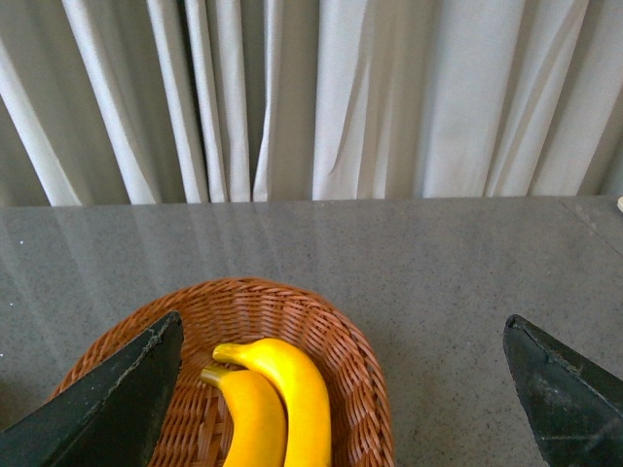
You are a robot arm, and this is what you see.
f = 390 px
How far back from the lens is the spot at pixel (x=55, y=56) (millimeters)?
563mm
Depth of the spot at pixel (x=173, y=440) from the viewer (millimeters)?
303mm
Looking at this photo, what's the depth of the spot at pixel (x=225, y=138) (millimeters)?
597mm
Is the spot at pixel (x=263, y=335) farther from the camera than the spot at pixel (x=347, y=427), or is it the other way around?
the spot at pixel (x=263, y=335)
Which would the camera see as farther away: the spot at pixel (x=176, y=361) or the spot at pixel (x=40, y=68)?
the spot at pixel (x=40, y=68)
